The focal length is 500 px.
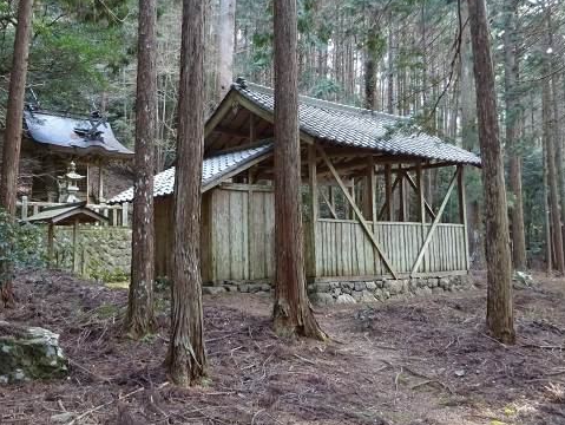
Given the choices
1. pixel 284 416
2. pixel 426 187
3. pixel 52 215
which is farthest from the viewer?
pixel 426 187

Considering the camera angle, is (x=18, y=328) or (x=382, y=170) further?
(x=382, y=170)

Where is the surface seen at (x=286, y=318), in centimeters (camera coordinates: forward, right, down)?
(703, 3, 143)

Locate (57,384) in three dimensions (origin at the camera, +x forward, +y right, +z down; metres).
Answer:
(4.66, -2.11, 1.60)

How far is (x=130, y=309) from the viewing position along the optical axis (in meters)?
6.53

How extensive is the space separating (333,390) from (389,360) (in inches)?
69.2

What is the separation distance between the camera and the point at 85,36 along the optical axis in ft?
48.1

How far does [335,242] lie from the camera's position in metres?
11.3

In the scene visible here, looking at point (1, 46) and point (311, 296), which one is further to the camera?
point (1, 46)

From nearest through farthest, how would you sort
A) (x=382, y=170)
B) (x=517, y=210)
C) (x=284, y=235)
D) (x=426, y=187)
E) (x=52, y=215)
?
1. (x=284, y=235)
2. (x=52, y=215)
3. (x=382, y=170)
4. (x=517, y=210)
5. (x=426, y=187)

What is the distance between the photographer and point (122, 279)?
15438 mm

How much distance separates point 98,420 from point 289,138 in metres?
4.49

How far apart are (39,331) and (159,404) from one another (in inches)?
64.8

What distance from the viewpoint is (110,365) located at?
542 centimetres

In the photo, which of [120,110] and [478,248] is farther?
[120,110]

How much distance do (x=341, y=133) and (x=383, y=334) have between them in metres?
4.51

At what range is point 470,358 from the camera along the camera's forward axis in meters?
7.03

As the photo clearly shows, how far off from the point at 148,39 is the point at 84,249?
31.6 ft

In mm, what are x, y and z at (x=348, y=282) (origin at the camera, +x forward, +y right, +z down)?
(11435, 1436, 1533)

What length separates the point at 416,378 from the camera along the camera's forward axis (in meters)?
6.34

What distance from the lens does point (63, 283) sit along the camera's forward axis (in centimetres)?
980

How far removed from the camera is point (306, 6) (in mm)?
9579

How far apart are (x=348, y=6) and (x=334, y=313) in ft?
35.1
